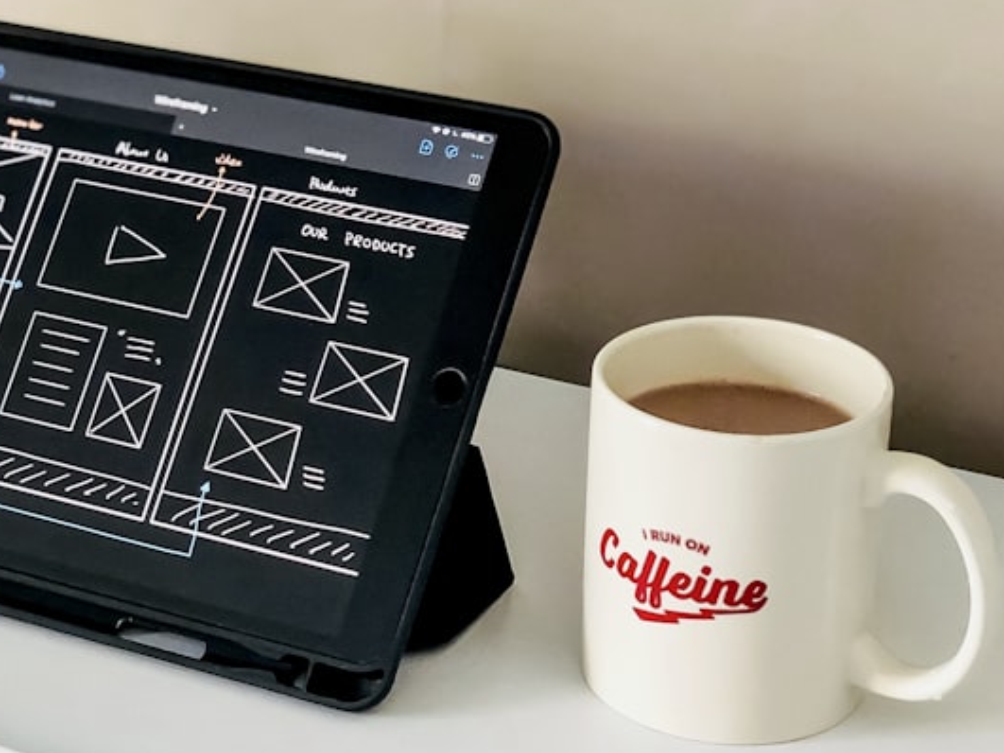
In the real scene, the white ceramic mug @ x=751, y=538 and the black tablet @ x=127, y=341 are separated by 22 cm, point to point.
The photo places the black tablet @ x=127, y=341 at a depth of 101 cm.
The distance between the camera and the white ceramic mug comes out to 88 cm.
